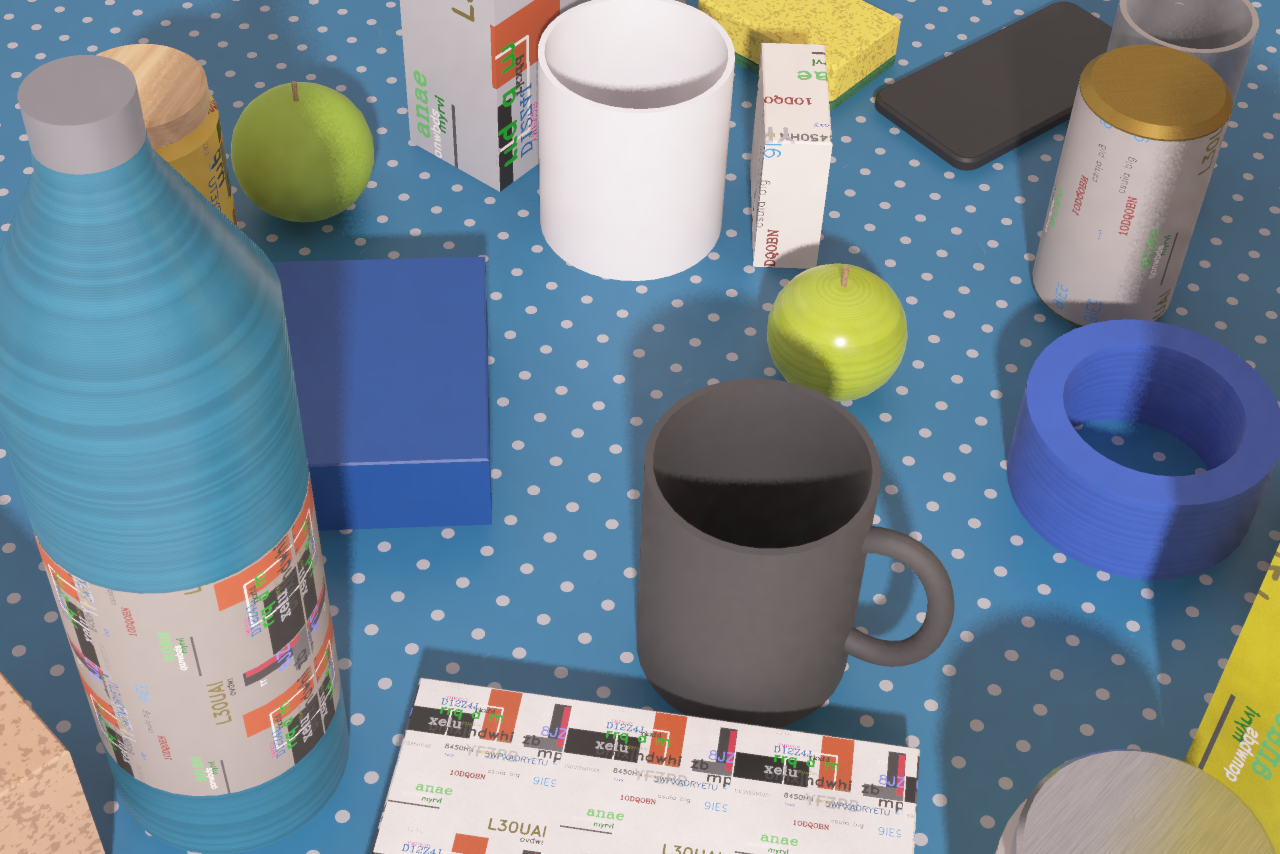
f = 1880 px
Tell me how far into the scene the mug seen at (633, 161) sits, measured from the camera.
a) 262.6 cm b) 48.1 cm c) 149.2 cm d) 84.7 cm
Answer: d)
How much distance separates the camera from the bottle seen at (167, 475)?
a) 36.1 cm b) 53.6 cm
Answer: b)
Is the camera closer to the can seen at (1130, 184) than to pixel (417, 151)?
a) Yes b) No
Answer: a)
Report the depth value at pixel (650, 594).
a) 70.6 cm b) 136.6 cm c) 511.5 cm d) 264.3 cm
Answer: a)
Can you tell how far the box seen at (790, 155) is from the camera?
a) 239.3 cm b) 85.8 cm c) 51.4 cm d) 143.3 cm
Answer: b)
